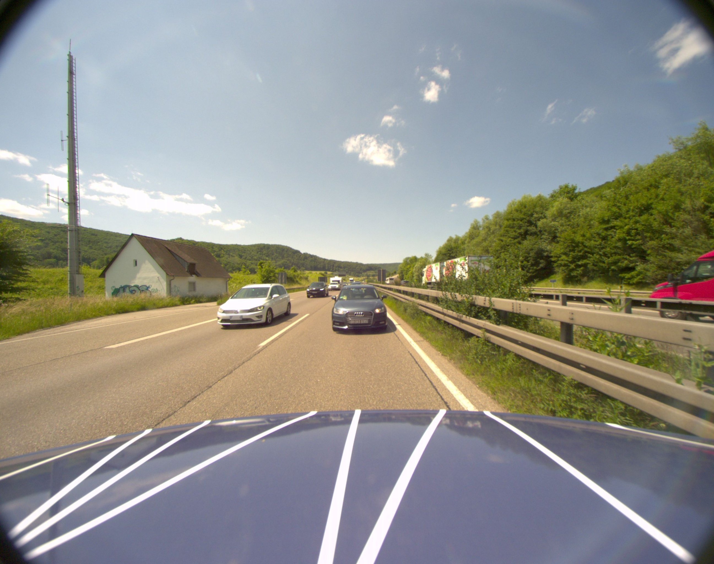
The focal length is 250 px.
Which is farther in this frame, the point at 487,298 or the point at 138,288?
the point at 138,288

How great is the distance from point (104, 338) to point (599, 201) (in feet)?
151

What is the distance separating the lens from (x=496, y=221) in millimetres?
49908

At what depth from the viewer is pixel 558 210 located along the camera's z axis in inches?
1274

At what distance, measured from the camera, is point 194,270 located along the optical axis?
28633mm

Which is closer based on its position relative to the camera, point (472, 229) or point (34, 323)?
point (34, 323)

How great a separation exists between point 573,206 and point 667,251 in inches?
568

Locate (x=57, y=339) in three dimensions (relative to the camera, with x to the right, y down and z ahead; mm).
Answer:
(-10883, 1965, 9057)

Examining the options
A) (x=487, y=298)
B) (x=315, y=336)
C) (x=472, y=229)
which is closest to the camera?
(x=487, y=298)

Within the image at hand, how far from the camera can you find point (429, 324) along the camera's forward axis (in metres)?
7.73

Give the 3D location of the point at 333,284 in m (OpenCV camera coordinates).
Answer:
(-4.38, -0.13, 44.63)

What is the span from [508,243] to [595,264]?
14.7 metres

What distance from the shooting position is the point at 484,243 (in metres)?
49.8

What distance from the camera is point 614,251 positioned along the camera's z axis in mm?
22909

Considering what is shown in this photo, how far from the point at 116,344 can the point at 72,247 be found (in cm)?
1881

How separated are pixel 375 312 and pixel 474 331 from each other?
11.6 ft

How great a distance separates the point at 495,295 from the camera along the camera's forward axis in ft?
18.5

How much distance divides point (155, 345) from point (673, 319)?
1129 centimetres

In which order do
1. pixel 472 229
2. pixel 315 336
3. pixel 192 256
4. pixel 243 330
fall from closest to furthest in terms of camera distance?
pixel 315 336
pixel 243 330
pixel 192 256
pixel 472 229

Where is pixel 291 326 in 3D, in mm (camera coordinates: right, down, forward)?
(-2572, 1597, 9643)

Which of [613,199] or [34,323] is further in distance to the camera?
[613,199]

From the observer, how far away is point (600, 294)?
65.7ft

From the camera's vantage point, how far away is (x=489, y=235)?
49.3 metres
